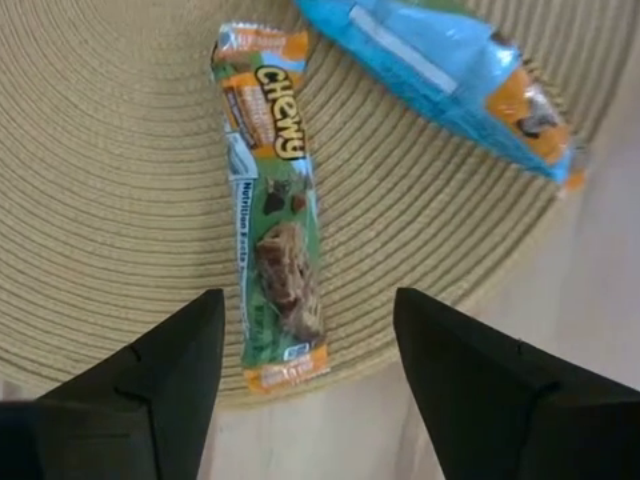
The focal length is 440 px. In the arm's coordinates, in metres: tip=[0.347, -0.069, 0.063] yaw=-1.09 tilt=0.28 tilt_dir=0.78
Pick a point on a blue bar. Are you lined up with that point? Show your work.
Blue bar: at (440, 80)
Going straight down, the gripper lands at: (317, 274)
Gap right in the image ≈ 0.039 m
Gap up in the image ≈ 0.066 m
Image right, in the arm's axes = (cos(yaw), sin(yaw)) = (cos(-1.09), sin(-1.09)) = (0.462, -0.887)
Image up, in the arm's axes = (-sin(yaw), cos(yaw)) = (0.887, 0.462)
Move = gap right × image right + gap up × image up = 0.039 × (0.462, -0.887) + 0.066 × (0.887, 0.462) = (0.077, -0.004) m
Goal = tip + move = (0.347, -0.069) + (0.077, -0.004) = (0.424, -0.073) m
Length of the move = √(0.077² + (-0.004)²) = 0.077 m
Lined up (within 0.02 m)? 0.077 ≥ 0.02, so no
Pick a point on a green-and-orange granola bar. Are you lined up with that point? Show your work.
Green-and-orange granola bar: at (274, 220)
Going straight down, the gripper lands at: (317, 274)
Gap right in the image ≈ -0.015 m
Gap up in the image ≈ 0.020 m
Image right, in the arm's axes = (cos(yaw), sin(yaw)) = (cos(-1.09), sin(-1.09)) = (0.462, -0.887)
Image up, in the arm's axes = (-sin(yaw), cos(yaw)) = (0.887, 0.462)
Move = gap right × image right + gap up × image up = -0.015 × (0.462, -0.887) + 0.020 × (0.887, 0.462) = (0.011, 0.023) m
Goal = tip + move = (0.347, -0.069) + (0.011, 0.023) = (0.358, -0.046) m
Length of the move = √(0.011² + 0.023²) = 0.025 m
Lined up (within 0.02 m)? 0.025 ≥ 0.02, so no
